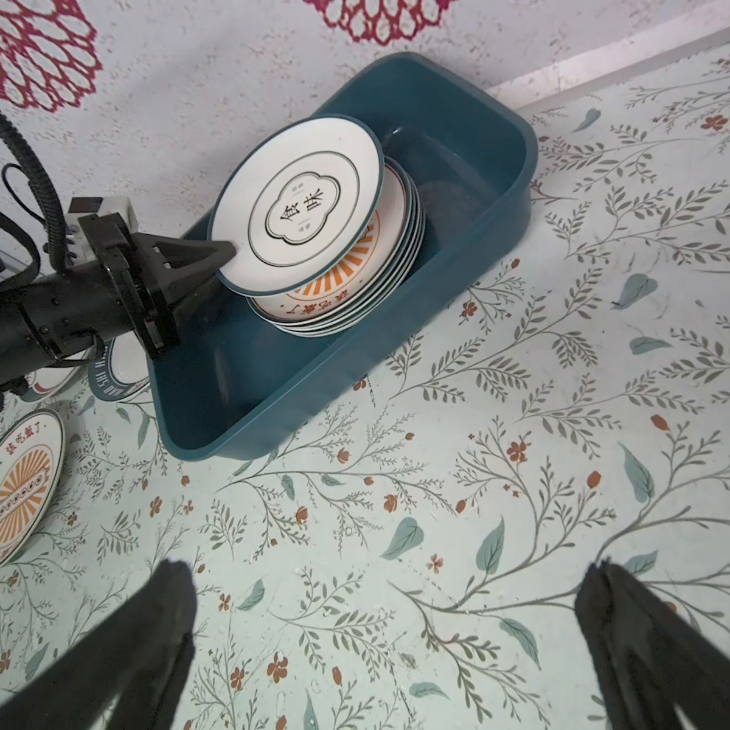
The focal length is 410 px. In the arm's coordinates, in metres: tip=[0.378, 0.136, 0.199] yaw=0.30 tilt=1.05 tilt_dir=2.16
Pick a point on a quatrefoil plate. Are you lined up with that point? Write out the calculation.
Quatrefoil plate: at (301, 208)
Going straight down, the gripper lands at: (531, 595)
Error right in the image ~ -0.144 m
Error up in the image ~ 0.289 m
Image right, in the arm's axes = (cos(yaw), sin(yaw)) = (cos(0.30), sin(0.30)) = (0.955, 0.296)
Image up, in the arm's axes = (-sin(yaw), cos(yaw)) = (-0.296, 0.955)
Move = error right * image right + error up * image up = -0.144 * (0.955, 0.296) + 0.289 * (-0.296, 0.955) = (-0.223, 0.233) m
Target = tip + move = (0.378, 0.136) + (-0.223, 0.233) = (0.155, 0.369) m
Distance to move = sqrt((-0.223)**2 + 0.233**2) = 0.323 m
Lined up (within 0.02 m)? 0.323 >= 0.02, so no
